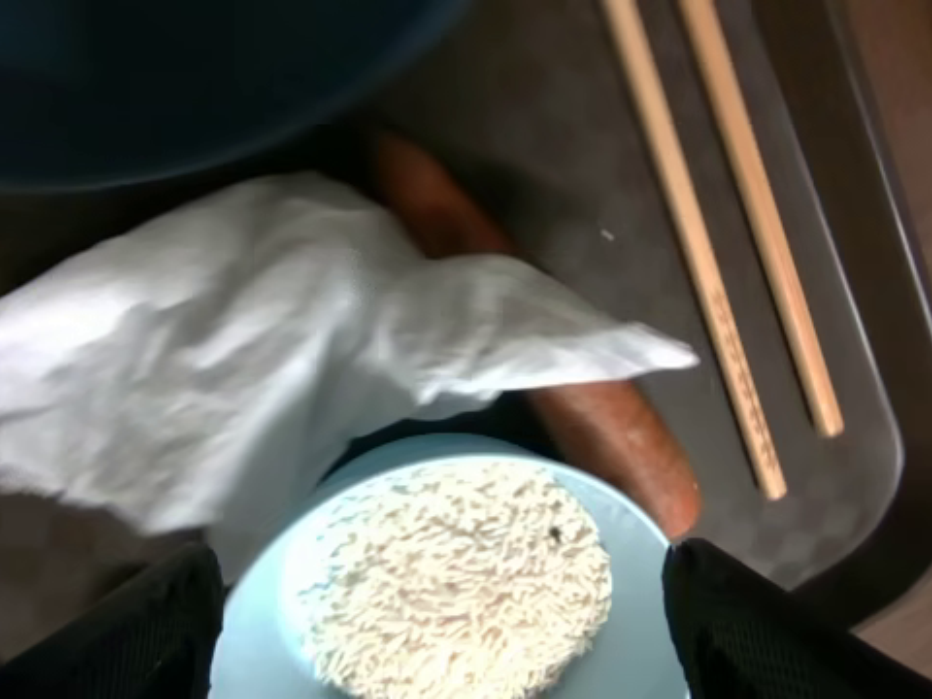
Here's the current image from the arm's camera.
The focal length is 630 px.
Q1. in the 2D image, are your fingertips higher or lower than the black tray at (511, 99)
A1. lower

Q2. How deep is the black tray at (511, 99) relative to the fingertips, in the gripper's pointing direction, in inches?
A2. roughly 4.2 in

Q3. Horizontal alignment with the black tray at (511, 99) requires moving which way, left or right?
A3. right

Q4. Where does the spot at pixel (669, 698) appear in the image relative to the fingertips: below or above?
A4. below

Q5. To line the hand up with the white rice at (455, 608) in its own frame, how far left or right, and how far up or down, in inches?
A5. right: 0.1 in; down: 2.8 in

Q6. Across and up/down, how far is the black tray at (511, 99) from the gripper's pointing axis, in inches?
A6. right: 0.7 in; up: 2.3 in

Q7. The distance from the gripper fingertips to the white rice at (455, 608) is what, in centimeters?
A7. roughly 9.1 cm

